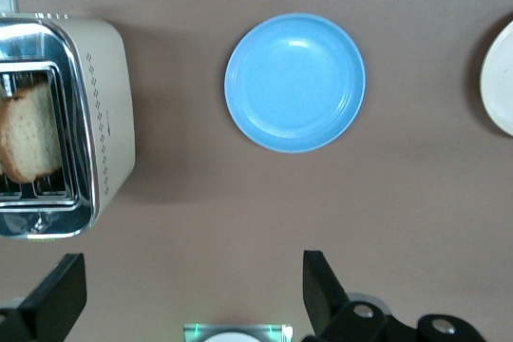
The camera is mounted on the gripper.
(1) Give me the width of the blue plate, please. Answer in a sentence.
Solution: Edge to edge, the blue plate spans 19.8 centimeters.
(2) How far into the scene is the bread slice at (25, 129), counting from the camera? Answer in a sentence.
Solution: From the viewpoint of this photo, the bread slice at (25, 129) is 37.3 centimeters away.
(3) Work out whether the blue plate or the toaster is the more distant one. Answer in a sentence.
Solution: In terms of distance to the camera, between the blue plate and the toaster the larger belongs to the blue plate.
